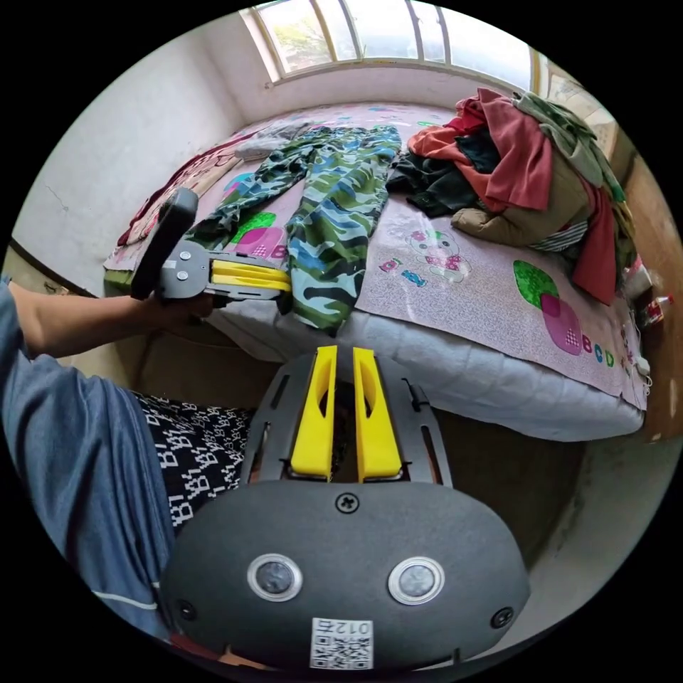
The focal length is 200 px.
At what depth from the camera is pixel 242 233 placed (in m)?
0.595

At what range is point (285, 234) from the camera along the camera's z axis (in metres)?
0.546

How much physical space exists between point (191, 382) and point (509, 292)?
2.149 metres

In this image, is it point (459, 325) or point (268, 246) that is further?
point (268, 246)

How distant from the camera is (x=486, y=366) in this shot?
1.186ft

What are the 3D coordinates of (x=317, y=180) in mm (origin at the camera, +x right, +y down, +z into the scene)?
(-98, -637, 607)

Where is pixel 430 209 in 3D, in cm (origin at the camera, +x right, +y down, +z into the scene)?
(26.7, -42.5, 49.9)

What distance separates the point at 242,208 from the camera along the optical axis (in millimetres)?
573

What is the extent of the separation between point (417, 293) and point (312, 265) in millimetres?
243

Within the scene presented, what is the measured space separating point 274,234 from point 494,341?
67.8 centimetres

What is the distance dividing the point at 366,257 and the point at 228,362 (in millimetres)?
1509

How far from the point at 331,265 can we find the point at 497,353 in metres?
0.411

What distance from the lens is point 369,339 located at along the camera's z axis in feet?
1.367

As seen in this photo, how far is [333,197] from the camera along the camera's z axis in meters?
0.474

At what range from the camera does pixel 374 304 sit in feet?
1.409

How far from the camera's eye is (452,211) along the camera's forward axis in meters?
0.495

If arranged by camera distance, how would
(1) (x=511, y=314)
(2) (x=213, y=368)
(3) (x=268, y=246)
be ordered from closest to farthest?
(1) (x=511, y=314) → (3) (x=268, y=246) → (2) (x=213, y=368)

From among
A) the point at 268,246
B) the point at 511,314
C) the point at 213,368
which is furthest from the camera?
the point at 213,368

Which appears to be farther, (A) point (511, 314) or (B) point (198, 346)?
(B) point (198, 346)

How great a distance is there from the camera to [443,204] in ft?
1.618

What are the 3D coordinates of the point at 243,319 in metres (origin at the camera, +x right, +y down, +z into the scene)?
(-0.270, -0.079, 0.504)

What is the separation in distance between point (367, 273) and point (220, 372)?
1.547 meters
